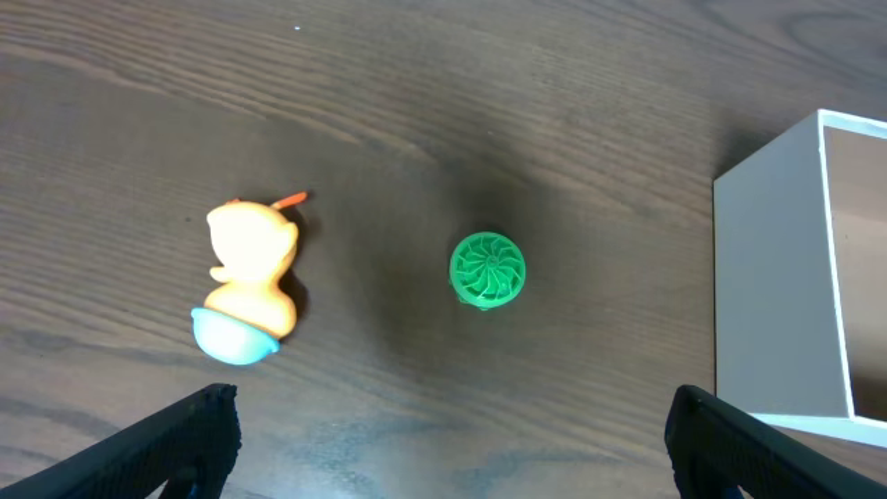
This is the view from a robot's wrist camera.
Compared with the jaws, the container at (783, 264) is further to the right in the image.
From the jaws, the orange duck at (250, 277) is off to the left as seen in the photo.
